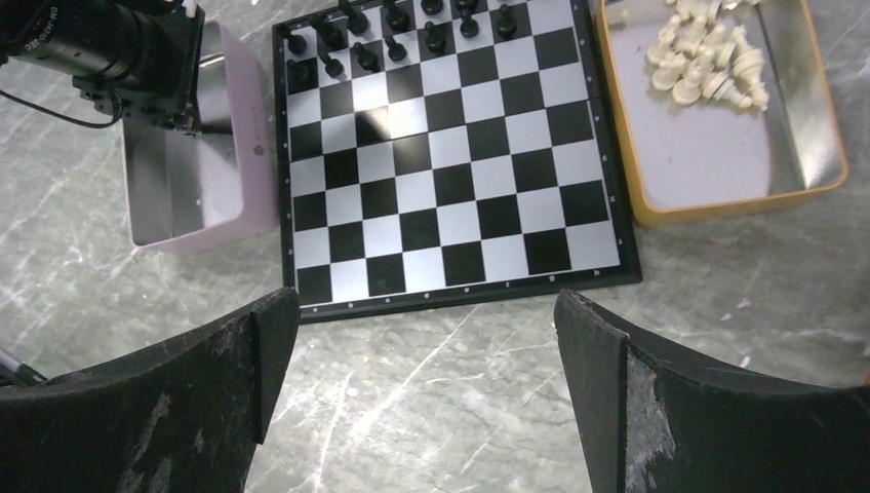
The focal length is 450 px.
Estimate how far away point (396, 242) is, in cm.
35.7
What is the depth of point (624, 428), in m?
0.092
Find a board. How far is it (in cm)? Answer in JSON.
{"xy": [455, 200], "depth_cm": 35.1}
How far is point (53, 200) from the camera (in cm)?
47.4
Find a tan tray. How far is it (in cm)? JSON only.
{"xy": [717, 161], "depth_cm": 32.5}
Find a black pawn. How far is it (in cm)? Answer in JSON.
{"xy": [397, 51], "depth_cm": 37.9}
